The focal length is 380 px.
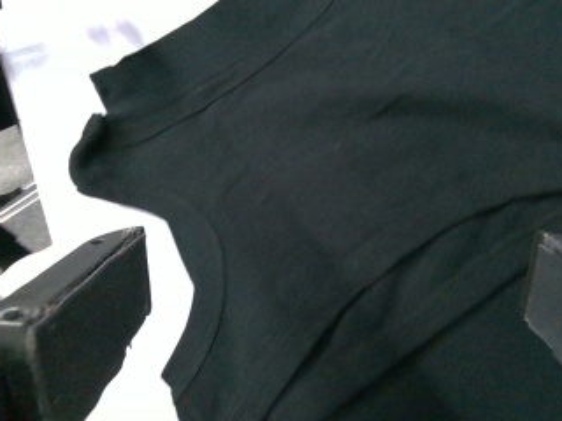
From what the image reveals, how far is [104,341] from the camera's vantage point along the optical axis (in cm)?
7.2

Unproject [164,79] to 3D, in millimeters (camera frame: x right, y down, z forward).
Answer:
(-83, -94, 276)

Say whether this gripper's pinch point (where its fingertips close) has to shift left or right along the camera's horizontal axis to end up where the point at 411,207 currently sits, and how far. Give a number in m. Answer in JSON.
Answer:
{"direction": "right", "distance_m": 0.048}

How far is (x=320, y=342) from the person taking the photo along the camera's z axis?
0.526 ft

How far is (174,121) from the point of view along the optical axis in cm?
25.2

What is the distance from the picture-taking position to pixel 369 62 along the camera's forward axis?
0.748 ft

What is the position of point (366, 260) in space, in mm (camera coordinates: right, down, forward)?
(38, 22, 170)

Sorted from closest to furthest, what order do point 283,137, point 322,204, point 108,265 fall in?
point 108,265
point 322,204
point 283,137

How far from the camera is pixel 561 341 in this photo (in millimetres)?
78

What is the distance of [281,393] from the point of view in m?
0.155

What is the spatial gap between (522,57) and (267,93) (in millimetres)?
144

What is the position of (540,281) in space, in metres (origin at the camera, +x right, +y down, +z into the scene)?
(0.058, 0.016, 0.083)

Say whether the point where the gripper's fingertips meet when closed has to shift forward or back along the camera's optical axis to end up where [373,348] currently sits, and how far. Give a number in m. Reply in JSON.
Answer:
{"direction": "forward", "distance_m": 0.042}

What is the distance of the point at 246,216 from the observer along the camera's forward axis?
0.202 m

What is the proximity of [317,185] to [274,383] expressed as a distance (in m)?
0.096

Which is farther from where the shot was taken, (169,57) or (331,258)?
(169,57)

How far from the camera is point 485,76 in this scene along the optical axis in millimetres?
201

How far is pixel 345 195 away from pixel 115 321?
0.133 m

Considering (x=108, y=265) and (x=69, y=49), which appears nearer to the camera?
(x=108, y=265)

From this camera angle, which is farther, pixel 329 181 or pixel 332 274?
pixel 329 181

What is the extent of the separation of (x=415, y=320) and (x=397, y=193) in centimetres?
6.0

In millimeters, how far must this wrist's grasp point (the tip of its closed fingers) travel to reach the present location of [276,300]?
73

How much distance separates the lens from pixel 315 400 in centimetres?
15.1

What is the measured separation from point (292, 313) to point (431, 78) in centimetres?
14.9

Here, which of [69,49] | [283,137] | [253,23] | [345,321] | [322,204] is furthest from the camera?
[69,49]

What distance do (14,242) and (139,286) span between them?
0.481 metres

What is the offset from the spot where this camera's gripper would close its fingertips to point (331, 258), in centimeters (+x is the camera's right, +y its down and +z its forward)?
(1.0, 1.6, 6.4)
